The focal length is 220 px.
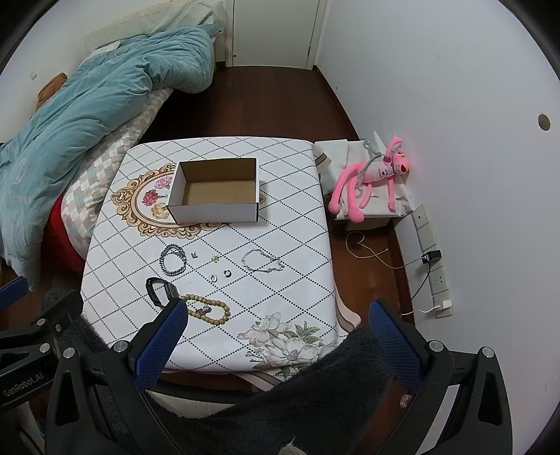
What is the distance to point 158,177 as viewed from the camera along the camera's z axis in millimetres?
483

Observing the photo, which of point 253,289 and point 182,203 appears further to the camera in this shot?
point 182,203

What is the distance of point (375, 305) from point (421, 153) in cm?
84.8

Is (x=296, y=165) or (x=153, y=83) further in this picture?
(x=153, y=83)

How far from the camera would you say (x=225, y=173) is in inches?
18.55

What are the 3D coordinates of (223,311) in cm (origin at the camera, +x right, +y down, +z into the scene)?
(-10.0, 13.5, 36.9)

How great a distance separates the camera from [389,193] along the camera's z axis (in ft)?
2.71

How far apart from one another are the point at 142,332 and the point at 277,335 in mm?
322

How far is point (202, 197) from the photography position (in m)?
0.46

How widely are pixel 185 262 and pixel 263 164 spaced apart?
30.5 centimetres

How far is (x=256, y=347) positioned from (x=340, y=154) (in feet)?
2.85

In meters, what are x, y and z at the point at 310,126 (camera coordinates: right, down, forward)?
(0.218, -0.754, 1.324)

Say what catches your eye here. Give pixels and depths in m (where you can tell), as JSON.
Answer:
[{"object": "silver chain bracelet", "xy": [173, 260]}, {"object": "teal duvet", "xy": [88, 111]}, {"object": "black band", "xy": [160, 291]}, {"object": "thin silver chain", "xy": [263, 261]}, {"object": "small table", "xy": [286, 245], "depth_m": 0.438}, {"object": "pink plush toy", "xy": [370, 177], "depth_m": 0.840}]

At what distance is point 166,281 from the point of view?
37.6 centimetres

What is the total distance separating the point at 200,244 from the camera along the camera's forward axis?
1.378 feet

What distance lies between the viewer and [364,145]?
940mm

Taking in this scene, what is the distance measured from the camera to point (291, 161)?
1.775ft
